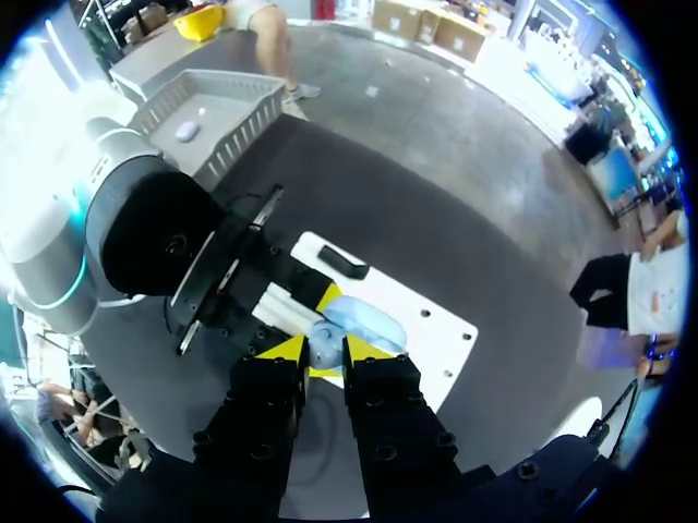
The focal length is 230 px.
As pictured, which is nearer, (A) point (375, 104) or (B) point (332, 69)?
(A) point (375, 104)

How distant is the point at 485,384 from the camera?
0.262 metres

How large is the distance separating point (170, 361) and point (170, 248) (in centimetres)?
28.6

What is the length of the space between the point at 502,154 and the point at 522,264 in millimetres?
1518

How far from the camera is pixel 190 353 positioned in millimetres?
266

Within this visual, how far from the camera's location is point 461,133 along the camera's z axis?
1293 mm

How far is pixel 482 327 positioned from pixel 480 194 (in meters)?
1.191

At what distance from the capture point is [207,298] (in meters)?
0.120

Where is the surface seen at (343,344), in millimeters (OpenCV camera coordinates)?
(4, 44, 106)

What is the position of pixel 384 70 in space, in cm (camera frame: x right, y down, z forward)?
(42.0, -156.8, 147.2)

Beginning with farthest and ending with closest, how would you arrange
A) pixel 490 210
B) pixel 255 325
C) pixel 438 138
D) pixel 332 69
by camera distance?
pixel 332 69 → pixel 438 138 → pixel 490 210 → pixel 255 325

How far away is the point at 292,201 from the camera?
329 mm

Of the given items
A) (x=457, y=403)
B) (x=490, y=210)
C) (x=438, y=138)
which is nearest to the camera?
(x=457, y=403)

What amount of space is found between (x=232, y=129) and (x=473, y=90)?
2.331 meters

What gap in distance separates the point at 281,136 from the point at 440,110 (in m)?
1.576

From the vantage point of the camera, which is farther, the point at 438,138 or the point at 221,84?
the point at 438,138

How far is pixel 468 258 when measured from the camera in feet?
1.030

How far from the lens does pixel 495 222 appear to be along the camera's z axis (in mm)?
1118

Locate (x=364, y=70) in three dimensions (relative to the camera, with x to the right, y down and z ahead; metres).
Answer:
(0.247, -1.530, 1.459)

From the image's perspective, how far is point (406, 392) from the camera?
0.069 m

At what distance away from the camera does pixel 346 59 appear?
1.509 m

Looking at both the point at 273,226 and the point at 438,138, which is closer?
the point at 273,226

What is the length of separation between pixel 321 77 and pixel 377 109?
0.568 meters
